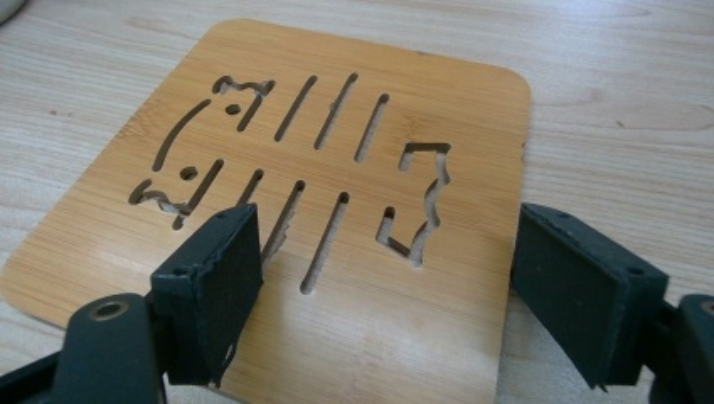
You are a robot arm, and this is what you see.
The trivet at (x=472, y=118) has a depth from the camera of 137 millimetres.
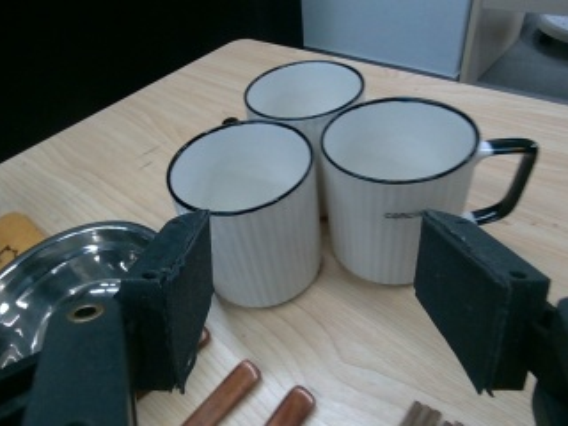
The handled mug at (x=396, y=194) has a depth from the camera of 197 millimetres.
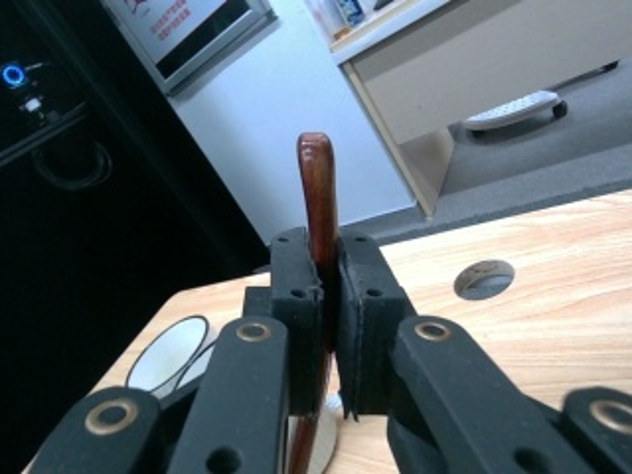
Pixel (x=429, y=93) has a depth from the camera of 1420 millimetres.
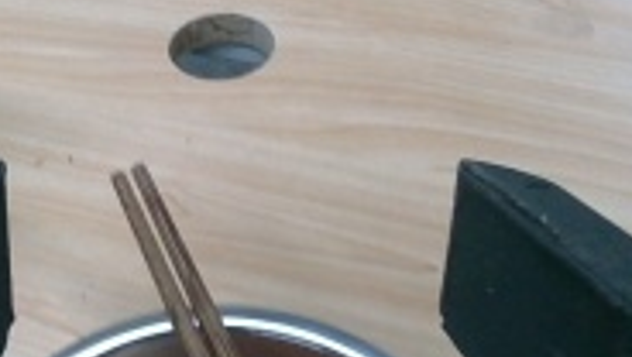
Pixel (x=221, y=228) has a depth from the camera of 278 millimetres.
